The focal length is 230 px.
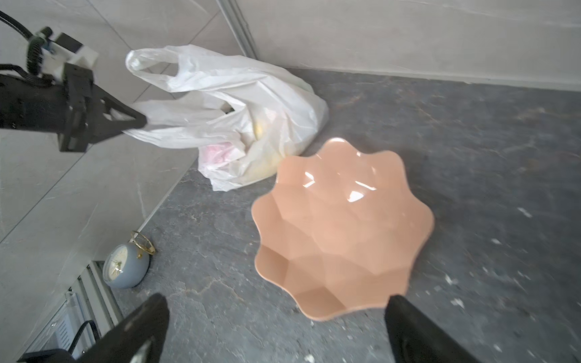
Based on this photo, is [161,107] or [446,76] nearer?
[161,107]

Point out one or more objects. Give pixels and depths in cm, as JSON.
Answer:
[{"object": "fruits", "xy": [224, 153], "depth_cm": 45.2}]

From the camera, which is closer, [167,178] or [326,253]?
[326,253]

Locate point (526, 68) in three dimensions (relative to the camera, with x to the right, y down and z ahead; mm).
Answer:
(387, -174, 380)

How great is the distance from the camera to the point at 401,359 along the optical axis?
87 mm

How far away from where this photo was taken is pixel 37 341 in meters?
0.516

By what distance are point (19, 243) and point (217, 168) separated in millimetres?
455

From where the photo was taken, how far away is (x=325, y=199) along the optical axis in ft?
1.321

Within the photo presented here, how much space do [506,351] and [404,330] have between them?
28.3 cm

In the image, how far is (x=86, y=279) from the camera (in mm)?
553

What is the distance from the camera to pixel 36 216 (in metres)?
0.475

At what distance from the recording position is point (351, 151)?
0.375m

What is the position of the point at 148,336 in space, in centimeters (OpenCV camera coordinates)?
(-5.0, 5.1, 8.0)

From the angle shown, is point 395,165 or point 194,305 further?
point 194,305

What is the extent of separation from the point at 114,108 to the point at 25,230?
1.311 ft

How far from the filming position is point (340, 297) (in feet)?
0.997

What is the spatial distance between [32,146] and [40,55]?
0.886 ft

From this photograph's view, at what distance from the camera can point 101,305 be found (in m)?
0.496
